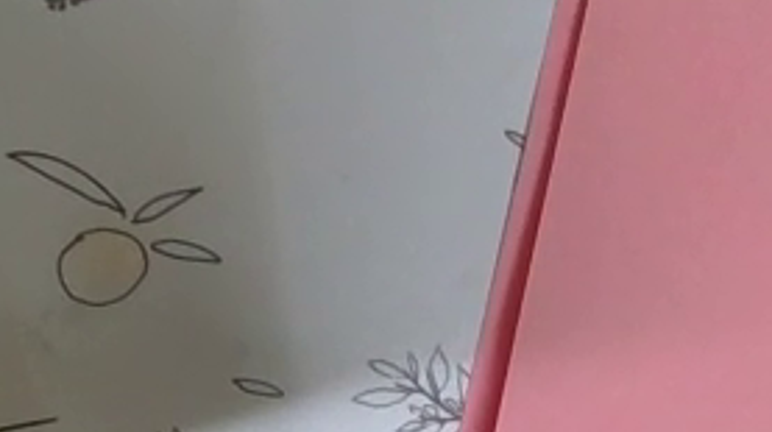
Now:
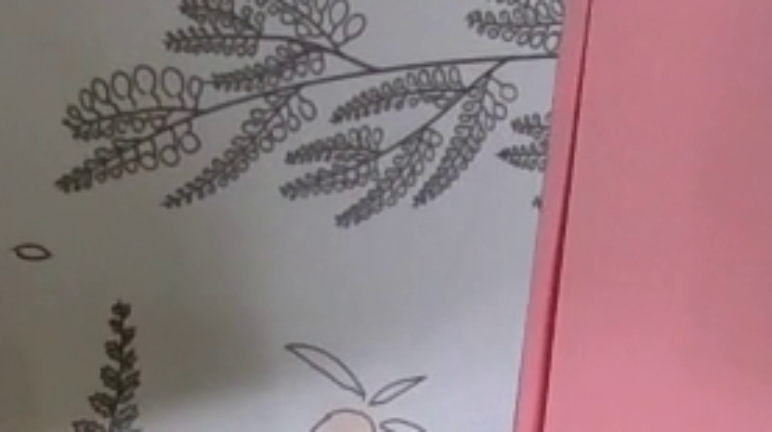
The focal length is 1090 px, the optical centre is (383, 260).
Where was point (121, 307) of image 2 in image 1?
out of view
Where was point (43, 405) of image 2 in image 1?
out of view
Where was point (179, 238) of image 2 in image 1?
out of view
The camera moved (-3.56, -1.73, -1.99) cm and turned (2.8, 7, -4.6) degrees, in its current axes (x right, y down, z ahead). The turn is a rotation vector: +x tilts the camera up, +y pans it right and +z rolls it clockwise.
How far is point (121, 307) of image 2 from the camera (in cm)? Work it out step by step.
Same point in image 1: out of view, so can't triangulate
Estimated depth ≈ 10.5 cm
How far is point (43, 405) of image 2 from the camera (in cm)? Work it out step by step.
Same point in image 1: out of view, so can't triangulate
Estimated depth ≈ 10.4 cm
